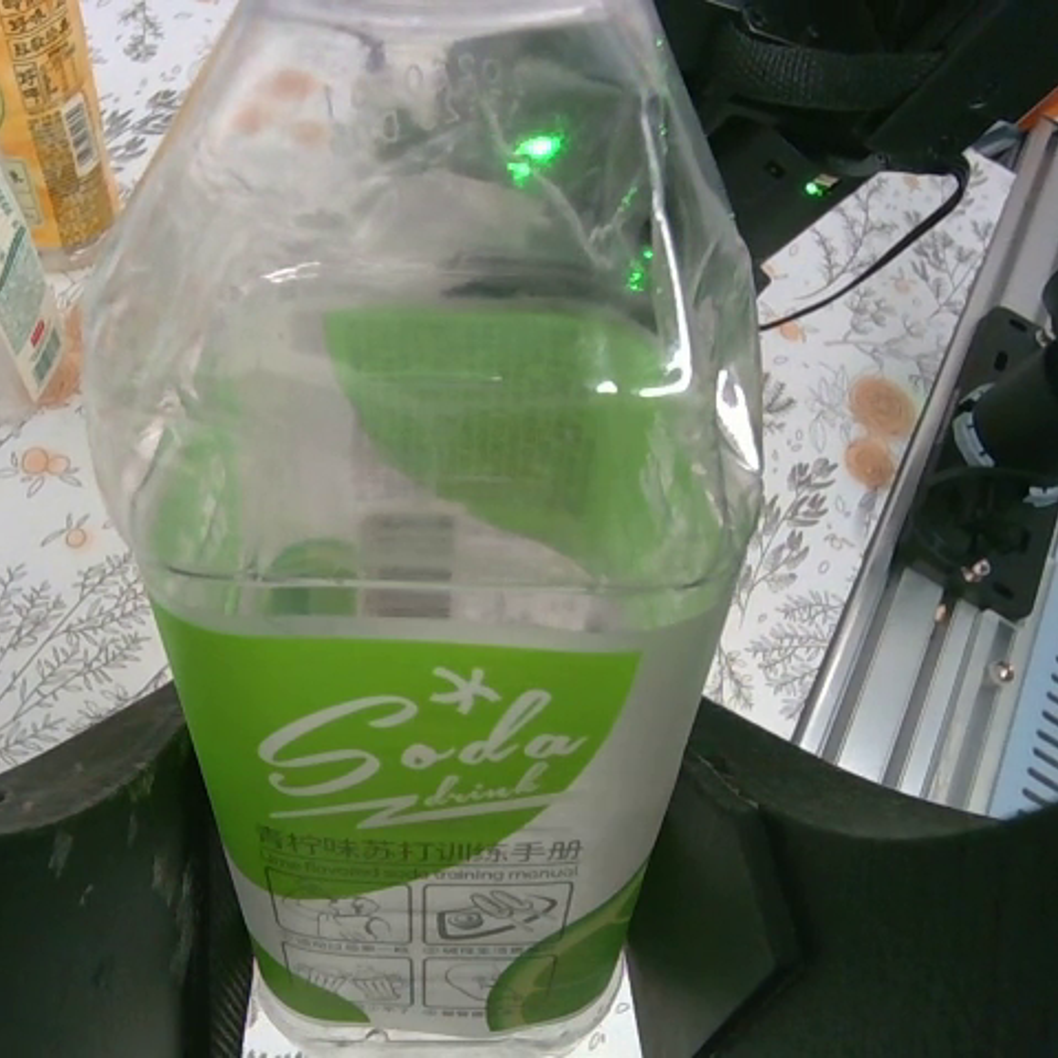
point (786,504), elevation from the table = 0.0cm.
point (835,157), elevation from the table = 20.7cm.
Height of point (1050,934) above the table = 31.8cm.
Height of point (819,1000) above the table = 29.1cm.
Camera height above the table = 35.5cm.
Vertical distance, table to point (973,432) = 2.1cm.
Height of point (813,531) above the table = 0.0cm.
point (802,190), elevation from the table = 19.8cm.
